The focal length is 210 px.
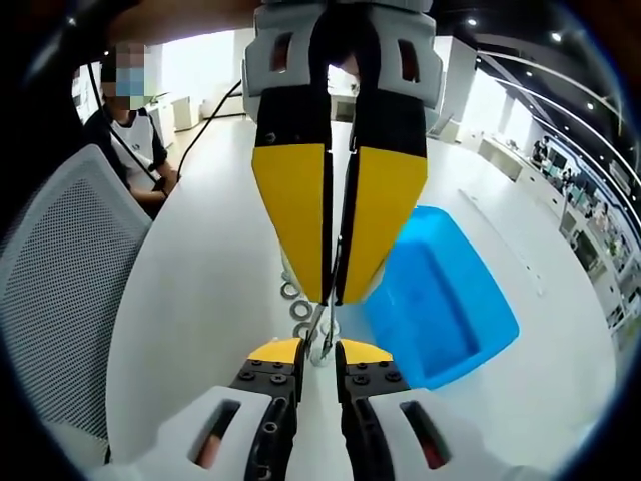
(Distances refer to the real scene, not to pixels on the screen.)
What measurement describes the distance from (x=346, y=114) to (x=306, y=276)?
112.23 inches

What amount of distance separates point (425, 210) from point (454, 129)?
383.2 centimetres

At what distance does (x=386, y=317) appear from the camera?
0.455ft

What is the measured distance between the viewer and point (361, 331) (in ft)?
0.539

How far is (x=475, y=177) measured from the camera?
1.631ft

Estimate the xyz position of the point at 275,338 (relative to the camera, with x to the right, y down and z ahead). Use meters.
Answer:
(-0.036, 0.073, 0.152)

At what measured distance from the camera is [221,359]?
0.132 meters

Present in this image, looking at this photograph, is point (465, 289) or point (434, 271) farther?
point (434, 271)

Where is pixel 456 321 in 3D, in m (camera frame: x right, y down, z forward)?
(0.135, 0.076, 0.171)

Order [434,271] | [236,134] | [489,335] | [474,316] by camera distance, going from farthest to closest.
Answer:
[236,134]
[434,271]
[474,316]
[489,335]

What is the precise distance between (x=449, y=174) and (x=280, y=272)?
49.6 centimetres

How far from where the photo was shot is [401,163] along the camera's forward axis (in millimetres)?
53

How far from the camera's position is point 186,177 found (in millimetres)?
314

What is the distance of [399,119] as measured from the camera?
2.06 inches

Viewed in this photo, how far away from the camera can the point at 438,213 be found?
0.218 m

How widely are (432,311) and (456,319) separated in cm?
3.1

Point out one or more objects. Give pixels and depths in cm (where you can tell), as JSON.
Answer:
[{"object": "container", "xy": [441, 302], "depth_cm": 18.7}, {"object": "person", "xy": [131, 131]}, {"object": "mesh chair", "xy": [60, 261]}]

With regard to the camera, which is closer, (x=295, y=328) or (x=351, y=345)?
(x=351, y=345)
